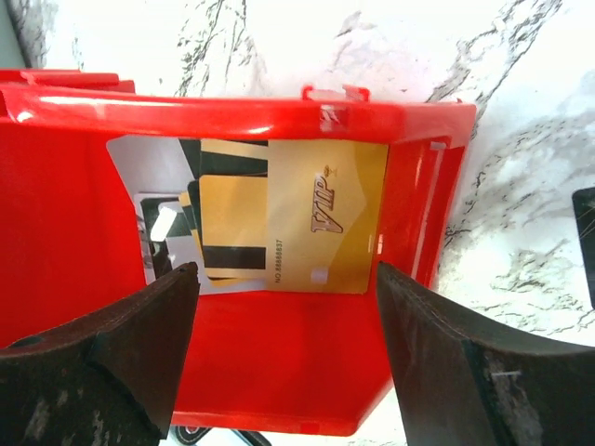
Input: Depth reading at the point at (128, 150)?
(1) 159 mm
(2) 308 mm
Output: (1)
Input: Under 100 mm from the camera, the point at (44, 396)?
(1) Yes
(2) No
Output: (1)
Input: Let me know the depth of the point at (492, 152).
(1) 152 mm
(2) 286 mm
Output: (1)
